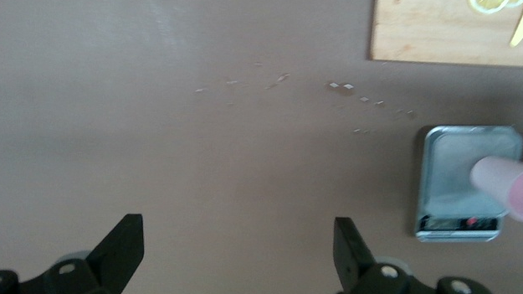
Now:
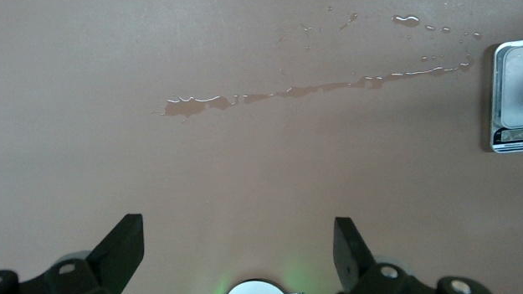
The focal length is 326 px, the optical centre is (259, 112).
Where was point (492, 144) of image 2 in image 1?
[417, 230]
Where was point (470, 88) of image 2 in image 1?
[400, 168]
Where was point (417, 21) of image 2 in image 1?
[352, 91]
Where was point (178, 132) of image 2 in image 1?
[70, 181]
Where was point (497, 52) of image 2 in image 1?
[429, 135]
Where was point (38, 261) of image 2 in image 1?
out of view
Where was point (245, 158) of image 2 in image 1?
[147, 218]
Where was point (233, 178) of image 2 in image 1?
hidden
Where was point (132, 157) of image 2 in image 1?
[9, 204]
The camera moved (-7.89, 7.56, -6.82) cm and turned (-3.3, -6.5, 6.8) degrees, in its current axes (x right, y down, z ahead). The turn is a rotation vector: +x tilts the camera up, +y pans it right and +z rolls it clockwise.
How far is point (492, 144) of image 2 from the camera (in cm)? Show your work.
Match in image 1: (417, 230)
Lens distortion: small
Corrected for the turn = (417, 230) rotated by (3.3, 6.5, -6.8) degrees = (475, 194)
Disparity in y = 194 - 144 = 50 px
Pixels from centre = 194 - 112 = 82 px
Depth = (focal length * move down - pixels from centre * move ahead) / disparity = (326 * 7.56 - 82 * (-6.82)) / 50 = (2464.56 - (-559.24)) / 50 = 3023.8 / 50 = 60.5 cm
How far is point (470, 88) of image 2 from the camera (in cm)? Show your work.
Match in image 1: (400, 168)
Lens distortion: small
Corrected for the turn = (400, 168) rotated by (3.3, 6.5, -6.8) degrees = (450, 131)
Disparity in y = 131 - 88 = 43 px
Pixels from centre = 131 - 112 = 19 px
Depth = (focal length * move down - pixels from centre * move ahead) / disparity = (326 * 7.56 - 19 * (-6.82)) / 43 = (2464.56 - (-129.58)) / 43 = 2594.14 / 43 = 60.3 cm
